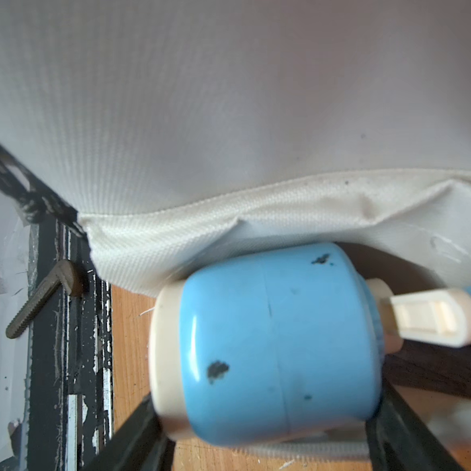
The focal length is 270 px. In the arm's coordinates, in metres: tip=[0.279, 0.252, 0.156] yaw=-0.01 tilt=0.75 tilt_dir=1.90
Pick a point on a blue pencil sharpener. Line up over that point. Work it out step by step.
Blue pencil sharpener: at (270, 346)
Going straight down, the gripper lands at: (274, 390)
Gap right in the image ≈ 0.007 m
Gap up in the image ≈ 0.017 m
Image right, in the arm's axes = (cos(yaw), sin(yaw)) = (cos(-0.01), sin(-0.01)) = (1.000, -0.010)
Image up, in the arm's axes = (-sin(yaw), cos(yaw)) = (0.010, 1.000)
Move = gap right × image right + gap up × image up = 0.007 × (1.000, -0.010) + 0.017 × (0.010, 1.000) = (0.007, 0.017) m
Target = tip + move = (0.279, 0.252) + (0.007, 0.017) = (0.286, 0.269) m
Length of the move = √(0.007² + 0.017²) = 0.018 m
Lined up before moving (within 0.02 m)? 0.018 < 0.02, so yes
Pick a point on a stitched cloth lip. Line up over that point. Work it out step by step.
Stitched cloth lip: at (270, 200)
Going straight down, the gripper lands at: (274, 390)
Gap right in the image ≈ 0.008 m
Gap up in the image ≈ 0.053 m
Image right, in the arm's axes = (cos(yaw), sin(yaw)) = (cos(-0.01), sin(-0.01)) = (1.000, -0.010)
Image up, in the arm's axes = (-sin(yaw), cos(yaw)) = (0.010, 1.000)
Move = gap right × image right + gap up × image up = 0.008 × (1.000, -0.010) + 0.053 × (0.010, 1.000) = (0.009, 0.053) m
Target = tip + move = (0.279, 0.252) + (0.009, 0.053) = (0.288, 0.305) m
Length of the move = √(0.009² + 0.053²) = 0.054 m
Lined up before moving (within 0.02 m)? 0.054 ≥ 0.02, so no
